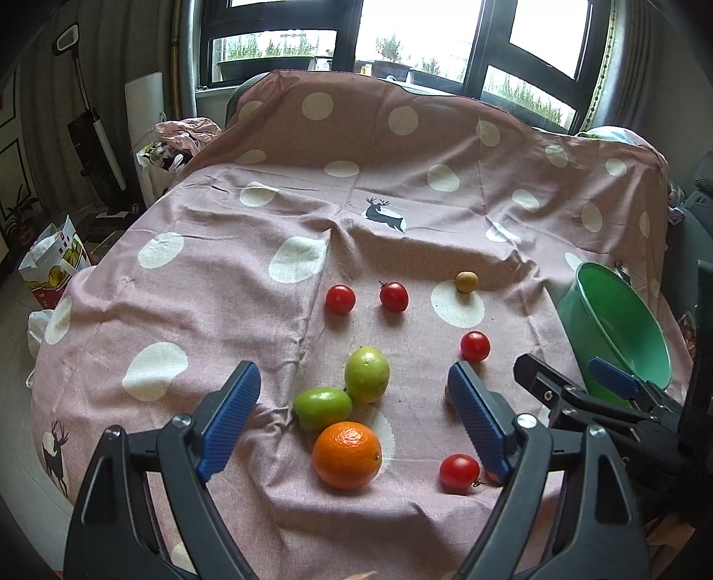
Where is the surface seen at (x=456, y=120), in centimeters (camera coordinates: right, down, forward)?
(21.8, -37.2, 49.0)

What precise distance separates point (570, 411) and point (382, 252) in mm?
257

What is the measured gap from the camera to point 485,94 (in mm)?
946

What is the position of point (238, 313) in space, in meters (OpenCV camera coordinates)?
(-0.111, 0.022, 0.241)

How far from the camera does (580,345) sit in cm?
20.9

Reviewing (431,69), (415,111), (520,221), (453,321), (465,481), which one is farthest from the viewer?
(431,69)

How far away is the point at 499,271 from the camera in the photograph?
0.315 metres

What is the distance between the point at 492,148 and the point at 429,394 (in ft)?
1.796

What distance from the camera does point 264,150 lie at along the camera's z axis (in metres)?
0.515

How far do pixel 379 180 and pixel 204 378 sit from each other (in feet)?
1.398

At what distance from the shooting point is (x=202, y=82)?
2.751 feet

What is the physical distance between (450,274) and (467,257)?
0.102 feet

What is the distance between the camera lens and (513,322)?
0.280 meters

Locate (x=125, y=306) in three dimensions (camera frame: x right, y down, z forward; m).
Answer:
(-0.245, 0.017, 0.213)

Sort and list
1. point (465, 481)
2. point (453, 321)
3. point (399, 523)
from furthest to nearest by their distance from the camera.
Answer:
point (453, 321), point (465, 481), point (399, 523)

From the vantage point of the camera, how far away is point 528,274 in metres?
0.310

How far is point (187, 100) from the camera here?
0.725 meters

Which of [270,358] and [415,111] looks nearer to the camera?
[270,358]

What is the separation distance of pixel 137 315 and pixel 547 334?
436mm

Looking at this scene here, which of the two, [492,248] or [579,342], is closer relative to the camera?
[579,342]

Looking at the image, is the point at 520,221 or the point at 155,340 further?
the point at 520,221

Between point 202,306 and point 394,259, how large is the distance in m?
0.216

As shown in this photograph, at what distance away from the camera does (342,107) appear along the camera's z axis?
0.491 metres
